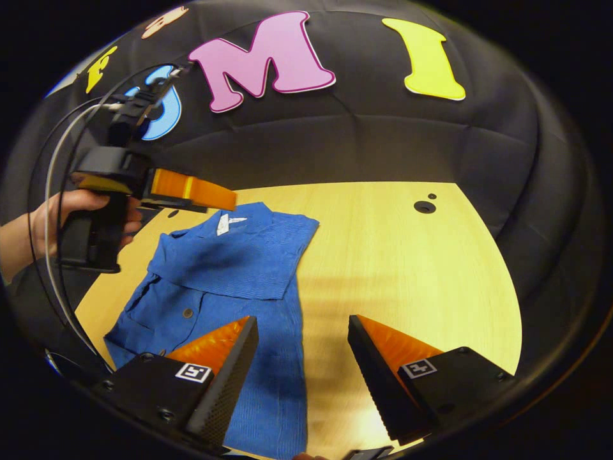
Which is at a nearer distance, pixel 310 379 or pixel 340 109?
pixel 310 379

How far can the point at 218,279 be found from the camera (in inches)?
13.40

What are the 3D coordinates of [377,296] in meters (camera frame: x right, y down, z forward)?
(0.106, 0.112, 0.278)

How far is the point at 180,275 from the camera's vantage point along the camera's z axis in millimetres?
359

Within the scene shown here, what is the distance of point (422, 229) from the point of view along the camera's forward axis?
1.222ft

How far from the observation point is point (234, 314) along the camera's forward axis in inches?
11.12

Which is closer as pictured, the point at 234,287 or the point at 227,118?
the point at 234,287

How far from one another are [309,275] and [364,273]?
9.3 cm

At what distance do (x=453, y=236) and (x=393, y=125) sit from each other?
324 millimetres

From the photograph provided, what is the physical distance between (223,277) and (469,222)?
534 millimetres

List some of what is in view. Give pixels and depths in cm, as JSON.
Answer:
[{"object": "sleeve", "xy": [242, 258], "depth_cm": 38.4}, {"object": "shirt", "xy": [218, 300], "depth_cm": 31.1}, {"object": "table", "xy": [416, 275], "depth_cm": 29.1}]

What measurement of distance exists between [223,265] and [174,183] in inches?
9.74

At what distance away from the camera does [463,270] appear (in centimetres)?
26.9

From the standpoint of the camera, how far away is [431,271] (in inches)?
11.38

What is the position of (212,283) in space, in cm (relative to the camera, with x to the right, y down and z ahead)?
(-17.0, 11.1, 33.3)

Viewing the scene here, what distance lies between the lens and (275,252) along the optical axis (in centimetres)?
38.1

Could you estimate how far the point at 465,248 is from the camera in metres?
0.304

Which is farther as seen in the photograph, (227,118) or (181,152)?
(181,152)
